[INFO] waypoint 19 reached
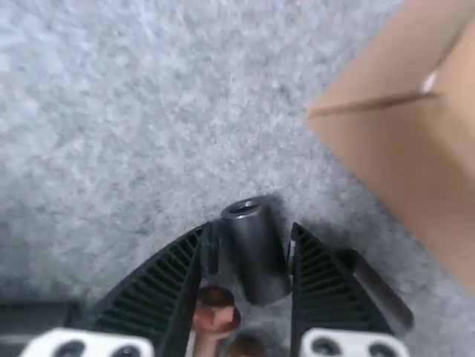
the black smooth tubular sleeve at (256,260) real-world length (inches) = 1.4
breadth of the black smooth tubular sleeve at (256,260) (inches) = 0.7
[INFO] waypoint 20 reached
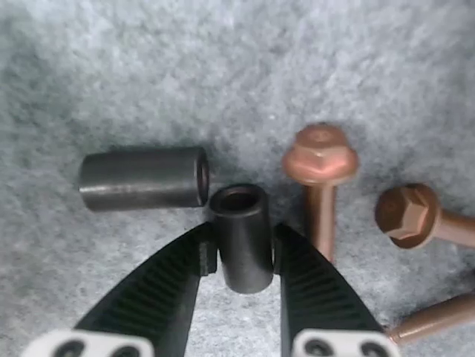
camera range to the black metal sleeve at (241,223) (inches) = 3.7
